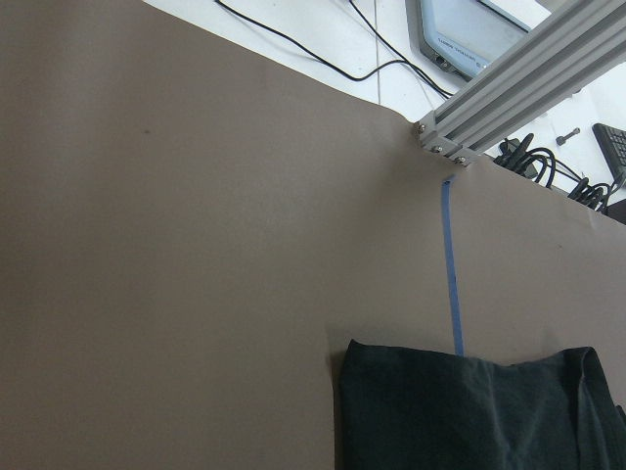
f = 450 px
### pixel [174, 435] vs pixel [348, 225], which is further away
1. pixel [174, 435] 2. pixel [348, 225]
2. pixel [348, 225]

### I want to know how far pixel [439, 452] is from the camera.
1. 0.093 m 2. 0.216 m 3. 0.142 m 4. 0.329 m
4. 0.329 m

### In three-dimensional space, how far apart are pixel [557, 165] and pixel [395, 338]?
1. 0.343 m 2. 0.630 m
2. 0.630 m

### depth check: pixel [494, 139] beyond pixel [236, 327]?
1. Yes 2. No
1. Yes

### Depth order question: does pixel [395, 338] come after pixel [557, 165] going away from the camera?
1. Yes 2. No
2. No

